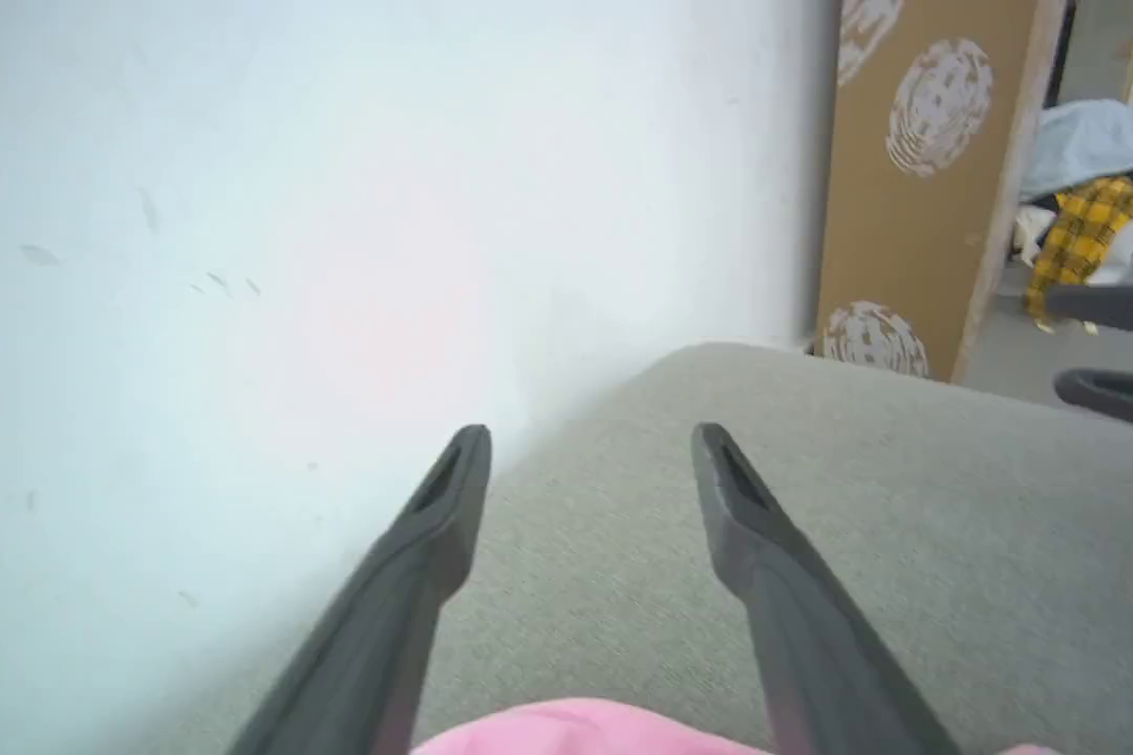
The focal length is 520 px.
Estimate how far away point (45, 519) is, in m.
0.309
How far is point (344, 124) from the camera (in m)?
0.381
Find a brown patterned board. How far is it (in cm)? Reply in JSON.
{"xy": [917, 189], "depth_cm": 85.4}
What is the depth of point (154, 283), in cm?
32.2
